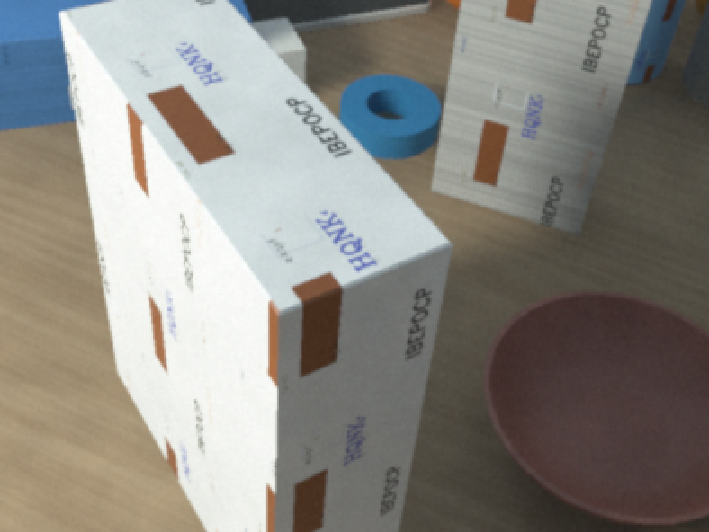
In this image, the depth of the bowl at (623,408) is roughly 50 cm.
Between the spot at (67,40) and the spot at (610,241), the nearer to the camera turns out to be the spot at (67,40).
The distance from the camera to the spot at (436,358) is 52 cm.
The camera's distance to the spot at (351,423) comes out to 32 cm.
In terms of distance to the camera, between the spot at (134,232) and the spot at (62,304) the larger belongs to the spot at (62,304).
